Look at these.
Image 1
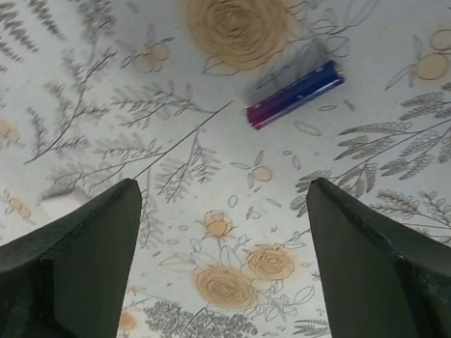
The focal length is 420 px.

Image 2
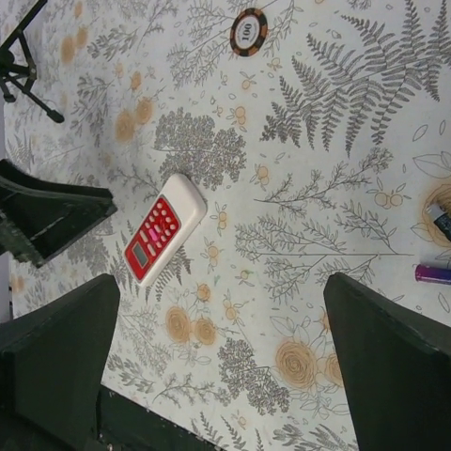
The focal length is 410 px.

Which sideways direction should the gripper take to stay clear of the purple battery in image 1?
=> Left.
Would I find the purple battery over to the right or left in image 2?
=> Right.
